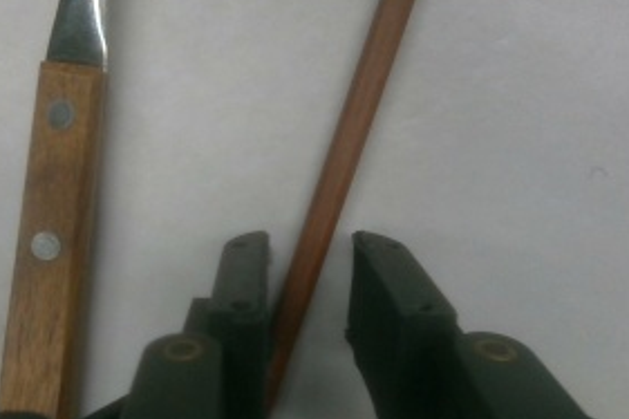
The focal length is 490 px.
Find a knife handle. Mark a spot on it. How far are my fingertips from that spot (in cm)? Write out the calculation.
Where the fingertips would meet: pixel (304, 266), depth ≈ 11.2 cm
Knife handle: pixel (48, 299), depth ≈ 10.0 cm
Forward = object depth - fingertip depth = 10.0 - 11.2 = -1.2 cm
Right of the fingertips ≈ -5.4 cm
Down from the fingertips ≈ 0.6 cm
Straight-line distance = √(forward² + right² + down²) = √((-1.2)² + (-5.4)² + 0.6²) = 5.6 cm
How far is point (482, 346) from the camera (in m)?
0.068
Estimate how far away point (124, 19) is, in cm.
10.9
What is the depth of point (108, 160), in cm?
11.0
